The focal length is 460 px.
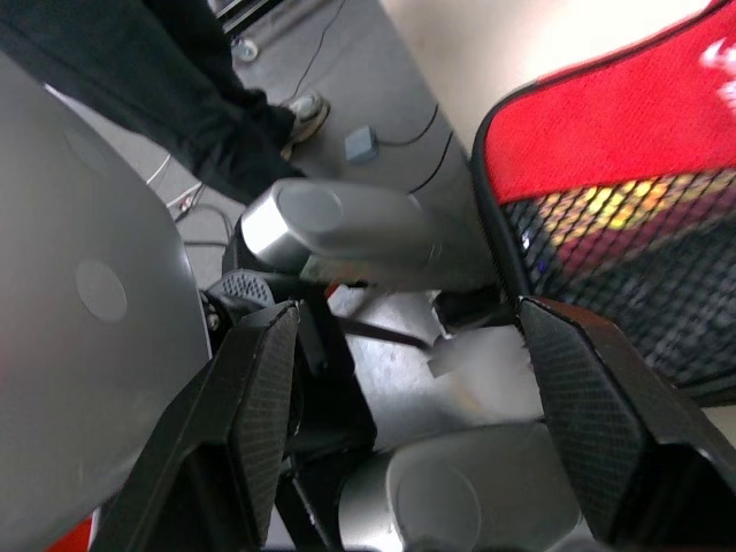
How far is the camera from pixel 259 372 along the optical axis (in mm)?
75

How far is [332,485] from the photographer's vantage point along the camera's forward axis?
0.286m

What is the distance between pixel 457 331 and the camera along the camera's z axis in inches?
33.01

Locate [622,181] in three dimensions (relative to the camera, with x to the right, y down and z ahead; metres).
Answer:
(0.086, -0.031, 0.149)

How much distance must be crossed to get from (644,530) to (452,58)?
0.669ft

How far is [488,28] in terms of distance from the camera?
0.209 meters

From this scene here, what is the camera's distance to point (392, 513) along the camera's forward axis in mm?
249

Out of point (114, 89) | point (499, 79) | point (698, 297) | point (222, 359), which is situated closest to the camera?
point (222, 359)

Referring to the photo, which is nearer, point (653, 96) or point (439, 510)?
point (653, 96)

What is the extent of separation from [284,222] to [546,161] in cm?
22.5

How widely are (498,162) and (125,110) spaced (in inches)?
27.01

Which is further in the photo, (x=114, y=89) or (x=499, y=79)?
(x=114, y=89)

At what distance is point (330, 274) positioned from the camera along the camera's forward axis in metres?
0.388

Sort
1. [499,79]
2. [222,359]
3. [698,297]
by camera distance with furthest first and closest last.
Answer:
[499,79]
[698,297]
[222,359]

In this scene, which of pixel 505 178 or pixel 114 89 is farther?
pixel 114 89

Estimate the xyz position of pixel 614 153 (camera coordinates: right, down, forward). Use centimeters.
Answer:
(8.5, -4.1, 15.2)

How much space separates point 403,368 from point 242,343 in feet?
2.885

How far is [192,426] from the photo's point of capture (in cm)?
6.5

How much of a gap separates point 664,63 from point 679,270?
0.073 metres

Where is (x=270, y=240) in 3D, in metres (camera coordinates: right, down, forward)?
(-0.071, -0.027, 0.353)

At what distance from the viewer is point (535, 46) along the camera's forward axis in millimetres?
198

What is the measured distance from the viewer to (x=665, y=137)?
0.482 ft

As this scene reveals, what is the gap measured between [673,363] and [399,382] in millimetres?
823
